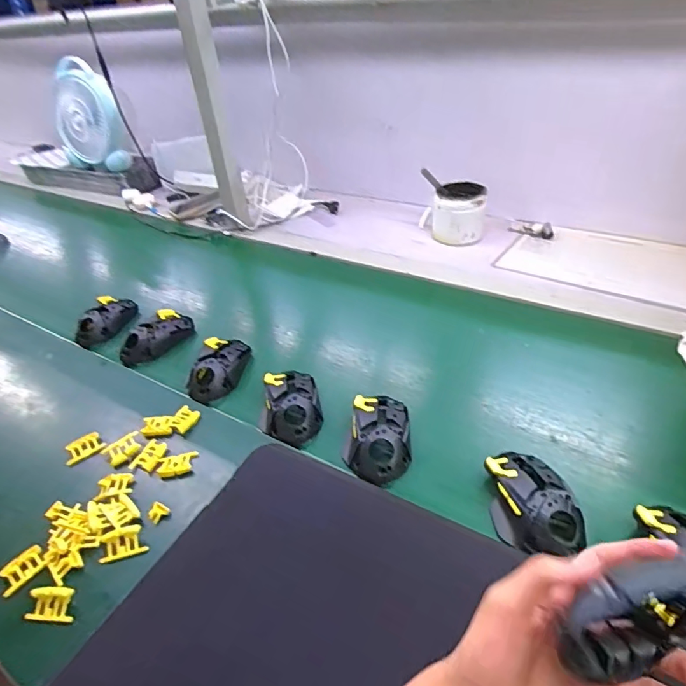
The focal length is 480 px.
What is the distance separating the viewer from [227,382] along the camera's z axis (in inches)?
25.26

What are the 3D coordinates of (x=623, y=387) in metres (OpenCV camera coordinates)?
(0.347, 0.056, 0.600)

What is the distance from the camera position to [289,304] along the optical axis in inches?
49.34

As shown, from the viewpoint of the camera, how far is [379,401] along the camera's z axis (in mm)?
574

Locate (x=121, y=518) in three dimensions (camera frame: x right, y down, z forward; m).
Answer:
(-0.227, 0.180, 0.496)

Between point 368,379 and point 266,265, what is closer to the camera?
point 368,379

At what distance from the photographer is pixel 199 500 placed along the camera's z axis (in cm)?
50.6

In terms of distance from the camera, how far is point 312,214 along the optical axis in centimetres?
110.9

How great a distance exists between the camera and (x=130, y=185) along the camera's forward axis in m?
1.344

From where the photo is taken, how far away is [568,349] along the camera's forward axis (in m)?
0.655

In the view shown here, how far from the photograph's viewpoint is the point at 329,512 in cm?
63.3

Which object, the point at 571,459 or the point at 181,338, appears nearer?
the point at 571,459

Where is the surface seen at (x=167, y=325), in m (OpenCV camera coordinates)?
(-0.271, -0.027, 0.748)

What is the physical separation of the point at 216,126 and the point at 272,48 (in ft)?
0.570

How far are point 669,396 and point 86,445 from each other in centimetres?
70.2

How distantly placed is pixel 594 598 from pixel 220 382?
48.6 centimetres

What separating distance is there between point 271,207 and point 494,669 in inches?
38.69

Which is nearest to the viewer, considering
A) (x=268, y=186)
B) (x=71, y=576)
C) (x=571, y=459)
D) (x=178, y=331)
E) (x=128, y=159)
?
(x=71, y=576)

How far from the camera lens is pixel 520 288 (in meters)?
0.776

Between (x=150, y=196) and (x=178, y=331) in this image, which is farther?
(x=150, y=196)

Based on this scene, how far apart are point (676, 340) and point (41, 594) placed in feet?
2.514

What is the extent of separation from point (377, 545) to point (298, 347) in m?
0.732

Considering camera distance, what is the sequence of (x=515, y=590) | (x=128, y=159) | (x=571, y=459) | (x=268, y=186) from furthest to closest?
(x=128, y=159) > (x=268, y=186) > (x=571, y=459) > (x=515, y=590)
